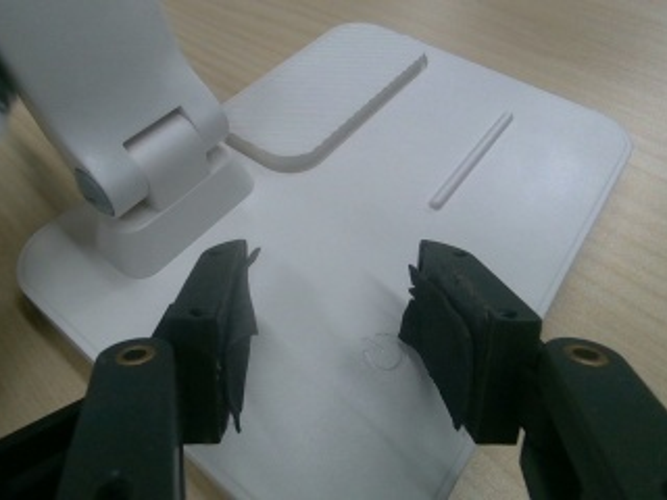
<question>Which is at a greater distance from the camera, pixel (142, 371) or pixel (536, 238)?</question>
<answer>Pixel (536, 238)</answer>
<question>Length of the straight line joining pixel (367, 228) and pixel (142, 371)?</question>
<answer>8.2 cm</answer>
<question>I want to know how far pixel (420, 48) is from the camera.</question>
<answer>18.2 cm</answer>
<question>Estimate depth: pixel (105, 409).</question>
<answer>5.3 cm</answer>
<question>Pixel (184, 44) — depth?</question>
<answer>21.9 cm</answer>
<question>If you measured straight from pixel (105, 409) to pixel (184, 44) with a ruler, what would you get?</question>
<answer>21.1 cm</answer>
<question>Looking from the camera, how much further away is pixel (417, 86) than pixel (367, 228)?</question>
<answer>4.3 cm</answer>
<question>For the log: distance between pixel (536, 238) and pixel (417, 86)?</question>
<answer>7.5 cm</answer>
